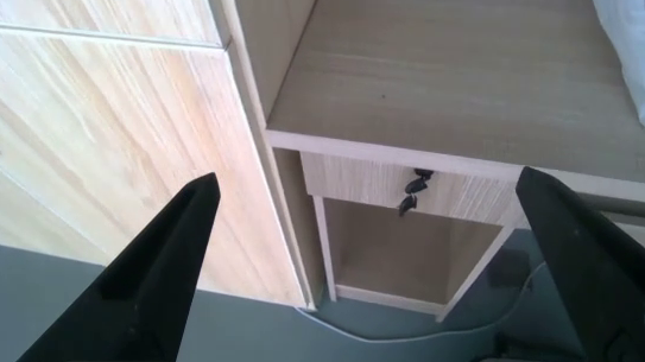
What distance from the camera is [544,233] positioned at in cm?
11.1

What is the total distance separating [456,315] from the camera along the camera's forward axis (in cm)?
99.3

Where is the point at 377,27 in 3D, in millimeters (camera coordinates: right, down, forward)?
(72, -197, 508)

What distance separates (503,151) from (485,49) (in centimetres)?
15.9

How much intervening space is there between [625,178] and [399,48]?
28.2 centimetres

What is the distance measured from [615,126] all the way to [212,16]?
0.415m

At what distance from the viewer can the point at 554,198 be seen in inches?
4.18

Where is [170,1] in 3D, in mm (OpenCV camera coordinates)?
(-114, -135, 300)

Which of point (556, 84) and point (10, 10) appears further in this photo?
point (556, 84)

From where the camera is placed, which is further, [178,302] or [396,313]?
[396,313]

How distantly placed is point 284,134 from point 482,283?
84.1 centimetres

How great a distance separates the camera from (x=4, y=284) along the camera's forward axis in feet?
3.659

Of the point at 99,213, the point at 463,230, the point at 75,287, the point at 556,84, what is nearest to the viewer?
the point at 556,84

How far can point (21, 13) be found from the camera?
0.339 meters

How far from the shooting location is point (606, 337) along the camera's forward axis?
8.3 cm

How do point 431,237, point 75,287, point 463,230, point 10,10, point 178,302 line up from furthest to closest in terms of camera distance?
point 75,287
point 431,237
point 463,230
point 10,10
point 178,302

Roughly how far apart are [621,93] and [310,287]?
0.664 metres

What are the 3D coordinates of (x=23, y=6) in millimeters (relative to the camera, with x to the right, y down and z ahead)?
(-248, -145, 333)

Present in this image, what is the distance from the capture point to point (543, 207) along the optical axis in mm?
112

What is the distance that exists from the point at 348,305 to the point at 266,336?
230 millimetres

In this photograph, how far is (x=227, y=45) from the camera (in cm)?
33.0

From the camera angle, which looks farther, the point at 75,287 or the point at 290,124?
the point at 75,287

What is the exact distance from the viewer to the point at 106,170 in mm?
539
